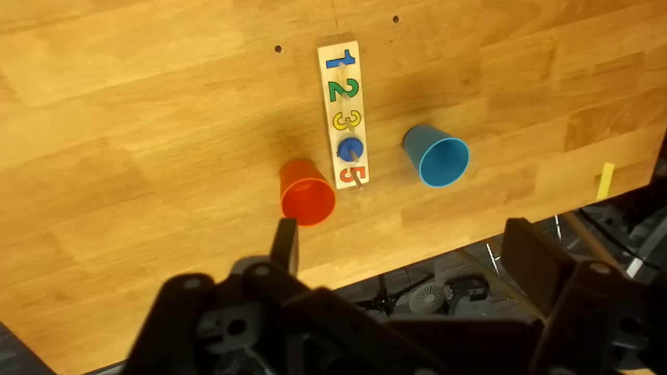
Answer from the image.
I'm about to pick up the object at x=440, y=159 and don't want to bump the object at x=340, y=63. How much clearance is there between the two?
Roughly 0.053 m.
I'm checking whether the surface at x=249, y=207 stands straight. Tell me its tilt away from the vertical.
Roughly 90°.
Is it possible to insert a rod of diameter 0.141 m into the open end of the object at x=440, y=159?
No.
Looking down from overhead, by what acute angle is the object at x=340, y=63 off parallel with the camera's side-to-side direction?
Roughly 83°.
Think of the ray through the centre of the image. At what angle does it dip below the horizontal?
Roughly 58°.
